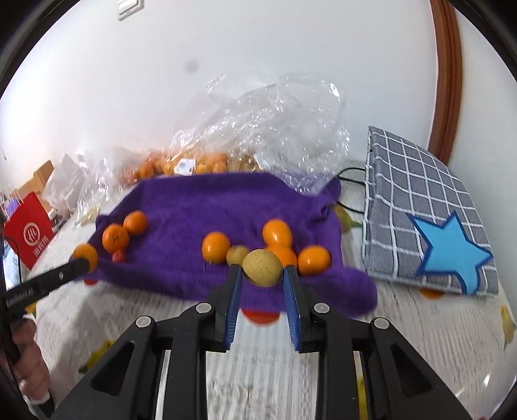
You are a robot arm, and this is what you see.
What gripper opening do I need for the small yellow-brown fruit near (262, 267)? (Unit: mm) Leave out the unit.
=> 25
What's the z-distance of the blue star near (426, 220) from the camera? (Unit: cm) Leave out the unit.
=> 22
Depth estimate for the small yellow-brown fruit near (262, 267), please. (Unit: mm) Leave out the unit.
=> 112
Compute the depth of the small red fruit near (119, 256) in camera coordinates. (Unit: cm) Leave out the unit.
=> 21
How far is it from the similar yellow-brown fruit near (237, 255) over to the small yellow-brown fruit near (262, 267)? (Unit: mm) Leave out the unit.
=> 89
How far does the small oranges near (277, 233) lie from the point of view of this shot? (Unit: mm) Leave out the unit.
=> 216
